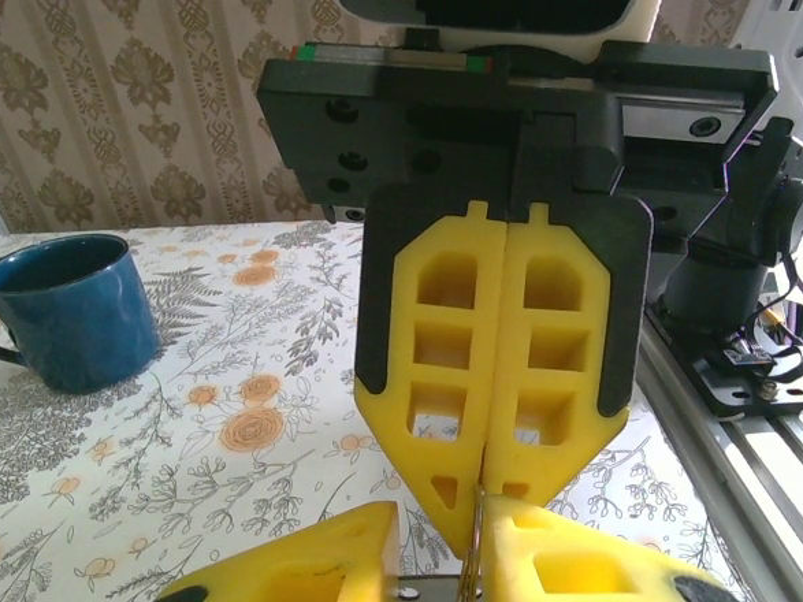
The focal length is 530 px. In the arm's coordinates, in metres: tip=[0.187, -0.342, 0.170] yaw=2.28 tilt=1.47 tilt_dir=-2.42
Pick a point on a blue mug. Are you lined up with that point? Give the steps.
Blue mug: pixel (73, 308)
Where the gripper would land, going straight down: (439, 527)
Error right in the picture ≈ -0.232 m
Error up in the picture ≈ 0.227 m
Picture right, in the arm's axes = (cos(yaw), sin(yaw)) = (cos(2.28), sin(2.28)) = (-0.651, 0.759)
Picture up, in the arm's axes = (-sin(yaw), cos(yaw)) = (-0.759, -0.651)
Move = error right * picture right + error up * picture up = -0.232 * (-0.651, 0.759) + 0.227 * (-0.759, -0.651) = (-0.021, -0.324) m
New position = tip + move = (0.187, -0.342) + (-0.021, -0.324) = (0.166, -0.666) m
Length of the move = sqrt((-0.021)^2 + (-0.324)^2) = 0.325 m
Lined up (within 0.02 m)? 0.325 >= 0.02, so no
